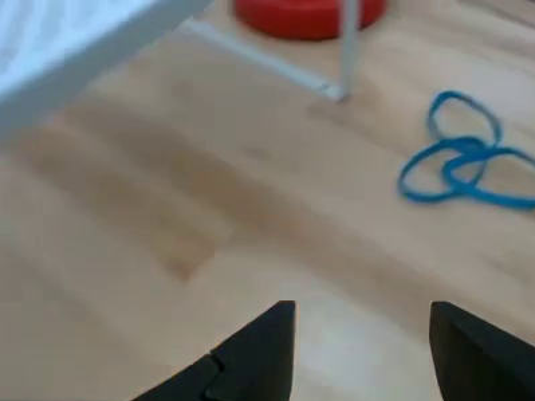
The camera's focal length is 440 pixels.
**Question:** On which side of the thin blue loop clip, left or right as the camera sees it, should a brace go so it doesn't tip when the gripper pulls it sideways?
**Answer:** Left

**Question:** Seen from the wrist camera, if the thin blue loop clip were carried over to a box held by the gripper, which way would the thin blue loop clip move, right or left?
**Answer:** Left

